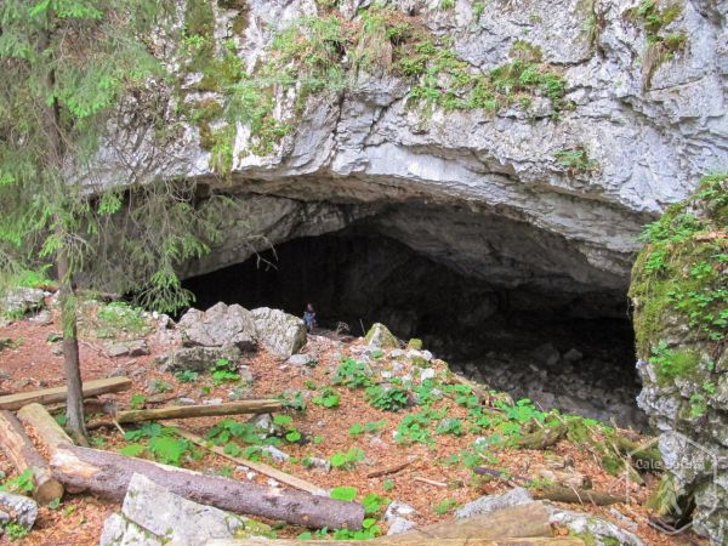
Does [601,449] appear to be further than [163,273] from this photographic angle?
Yes

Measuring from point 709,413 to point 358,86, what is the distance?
247 inches

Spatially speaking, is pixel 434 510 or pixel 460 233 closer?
pixel 434 510

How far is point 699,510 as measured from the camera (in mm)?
3834

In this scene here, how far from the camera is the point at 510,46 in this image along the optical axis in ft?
25.8

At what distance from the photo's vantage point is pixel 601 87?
7301mm

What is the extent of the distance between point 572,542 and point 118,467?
108 inches

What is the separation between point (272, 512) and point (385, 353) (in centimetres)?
403

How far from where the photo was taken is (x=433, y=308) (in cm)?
1561

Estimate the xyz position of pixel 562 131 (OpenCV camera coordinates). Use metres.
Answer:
(2.52, -1.79, 7.61)

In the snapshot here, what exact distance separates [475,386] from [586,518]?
3.42 meters

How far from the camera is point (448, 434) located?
5.70 meters

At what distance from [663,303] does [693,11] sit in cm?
411

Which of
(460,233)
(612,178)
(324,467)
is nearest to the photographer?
(324,467)

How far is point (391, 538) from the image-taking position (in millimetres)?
3236

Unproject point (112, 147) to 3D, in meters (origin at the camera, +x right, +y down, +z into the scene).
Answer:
(-1.93, -0.96, 4.61)

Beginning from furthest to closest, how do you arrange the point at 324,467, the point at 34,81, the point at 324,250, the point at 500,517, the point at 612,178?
1. the point at 324,250
2. the point at 612,178
3. the point at 324,467
4. the point at 34,81
5. the point at 500,517

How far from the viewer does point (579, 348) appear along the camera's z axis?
14.5 m

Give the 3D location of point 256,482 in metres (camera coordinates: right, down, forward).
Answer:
(-0.81, 1.57, 4.51)

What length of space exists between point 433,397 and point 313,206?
5594 millimetres

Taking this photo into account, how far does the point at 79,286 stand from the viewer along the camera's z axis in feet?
15.0

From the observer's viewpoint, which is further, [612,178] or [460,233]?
[460,233]

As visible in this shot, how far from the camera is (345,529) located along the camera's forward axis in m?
3.65
